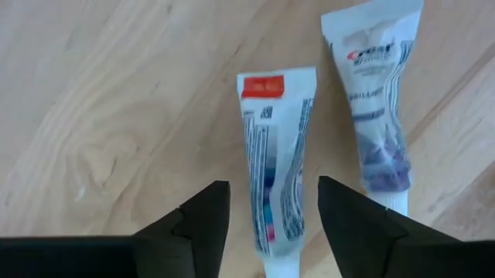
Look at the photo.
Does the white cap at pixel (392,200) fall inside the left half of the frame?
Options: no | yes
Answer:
no
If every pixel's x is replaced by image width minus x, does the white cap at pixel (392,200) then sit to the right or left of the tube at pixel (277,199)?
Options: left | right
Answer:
left
